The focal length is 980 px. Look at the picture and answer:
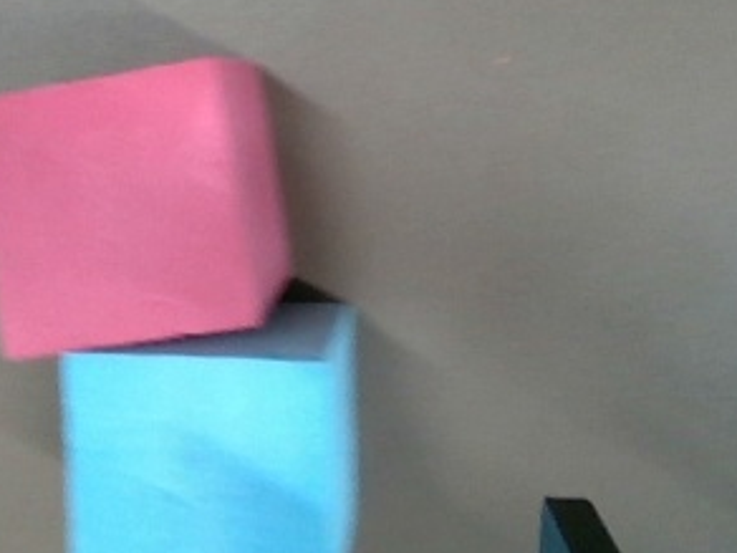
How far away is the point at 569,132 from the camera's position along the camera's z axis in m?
0.262

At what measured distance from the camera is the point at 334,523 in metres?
0.233

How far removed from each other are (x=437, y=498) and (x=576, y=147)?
0.106 metres

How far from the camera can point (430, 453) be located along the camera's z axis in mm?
282

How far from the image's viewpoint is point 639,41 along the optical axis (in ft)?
0.843

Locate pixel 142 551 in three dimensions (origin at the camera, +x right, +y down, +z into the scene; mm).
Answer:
(-52, 62, 227)

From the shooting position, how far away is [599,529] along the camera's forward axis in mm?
143

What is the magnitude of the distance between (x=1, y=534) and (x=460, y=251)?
0.523ft

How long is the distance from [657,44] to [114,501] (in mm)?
177

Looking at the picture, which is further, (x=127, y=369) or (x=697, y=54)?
(x=697, y=54)

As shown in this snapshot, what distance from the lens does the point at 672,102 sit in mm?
260

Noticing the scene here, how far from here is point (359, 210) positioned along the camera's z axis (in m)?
0.269

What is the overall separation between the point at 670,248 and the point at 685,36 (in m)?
0.056

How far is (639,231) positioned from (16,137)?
162 mm

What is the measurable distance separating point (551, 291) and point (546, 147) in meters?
0.039

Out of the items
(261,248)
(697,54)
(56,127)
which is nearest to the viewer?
(56,127)

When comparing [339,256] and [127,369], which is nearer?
[127,369]

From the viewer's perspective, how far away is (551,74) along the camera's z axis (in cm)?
25.9

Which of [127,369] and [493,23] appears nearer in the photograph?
[127,369]

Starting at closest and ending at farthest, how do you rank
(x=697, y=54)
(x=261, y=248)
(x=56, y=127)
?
(x=56, y=127)
(x=261, y=248)
(x=697, y=54)

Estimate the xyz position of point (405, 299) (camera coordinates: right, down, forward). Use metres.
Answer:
(0.010, 0.006, 0.273)

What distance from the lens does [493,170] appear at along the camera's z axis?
265 mm

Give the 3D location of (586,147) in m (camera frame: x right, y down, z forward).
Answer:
(0.058, -0.035, 0.263)
